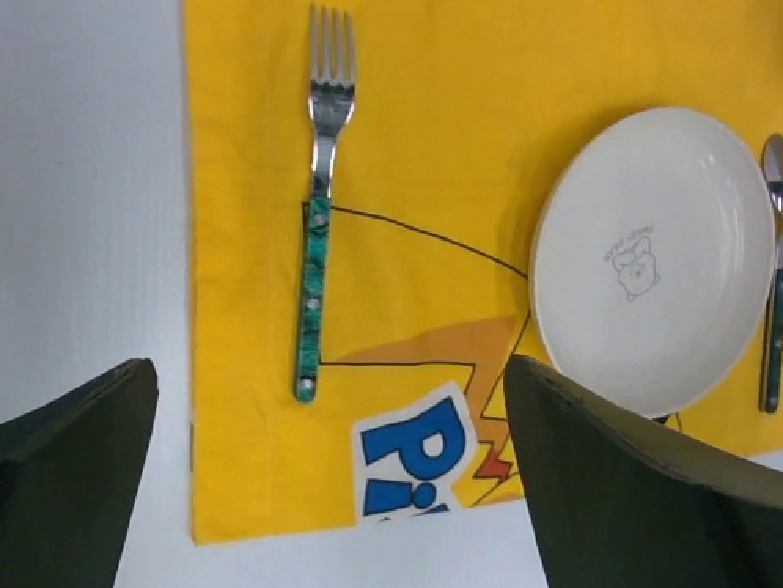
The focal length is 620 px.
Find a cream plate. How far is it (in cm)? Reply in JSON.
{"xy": [653, 246], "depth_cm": 41.1}
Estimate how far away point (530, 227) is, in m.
0.382
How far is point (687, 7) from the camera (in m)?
0.395
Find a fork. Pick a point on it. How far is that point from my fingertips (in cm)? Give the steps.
Where the fingertips would meet: pixel (328, 374), depth ≈ 14.9 cm
Fork: pixel (332, 33), depth ≈ 32.4 cm
Forward = object depth − fingertip depth = 32.4 − 14.9 = 17.5 cm
Right of the fingertips ≈ 0.4 cm
Down from the fingertips ≈ -15.8 cm
Total distance = √(forward² + right² + down²) = √(17.5² + 0.4² + (-15.8)²) = 23.6 cm
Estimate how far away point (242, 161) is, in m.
0.319
